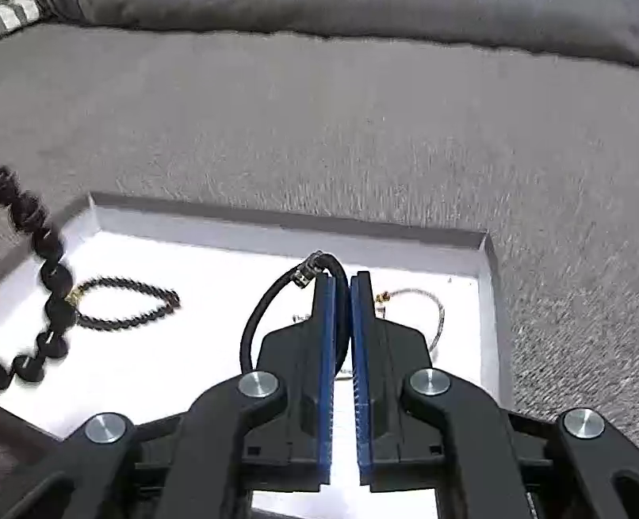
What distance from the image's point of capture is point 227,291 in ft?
0.990

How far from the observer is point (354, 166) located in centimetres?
42.4

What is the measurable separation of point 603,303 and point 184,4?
0.832m

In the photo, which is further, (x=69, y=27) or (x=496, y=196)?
(x=69, y=27)

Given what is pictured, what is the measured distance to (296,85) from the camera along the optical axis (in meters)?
0.586

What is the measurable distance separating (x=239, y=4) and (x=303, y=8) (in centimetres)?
12.0

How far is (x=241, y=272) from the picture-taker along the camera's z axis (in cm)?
31.5

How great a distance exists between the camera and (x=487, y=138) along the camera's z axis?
1.506 ft

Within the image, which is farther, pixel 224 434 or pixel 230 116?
pixel 230 116

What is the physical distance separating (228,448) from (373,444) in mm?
23

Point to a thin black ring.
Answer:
[265,311]

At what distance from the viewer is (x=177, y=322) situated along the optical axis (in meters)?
0.280

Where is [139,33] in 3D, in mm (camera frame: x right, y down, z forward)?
(-354, -422, 823)

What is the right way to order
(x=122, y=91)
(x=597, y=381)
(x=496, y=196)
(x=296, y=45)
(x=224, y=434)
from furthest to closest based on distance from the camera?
(x=296, y=45), (x=122, y=91), (x=496, y=196), (x=597, y=381), (x=224, y=434)

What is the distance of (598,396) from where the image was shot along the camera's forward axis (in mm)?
217

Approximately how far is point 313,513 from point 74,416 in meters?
0.129

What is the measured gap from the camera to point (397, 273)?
30.6 centimetres

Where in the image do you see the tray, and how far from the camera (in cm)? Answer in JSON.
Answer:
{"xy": [286, 227], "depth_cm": 31.3}

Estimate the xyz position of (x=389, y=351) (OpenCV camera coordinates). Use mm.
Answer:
(14, 19, 96)
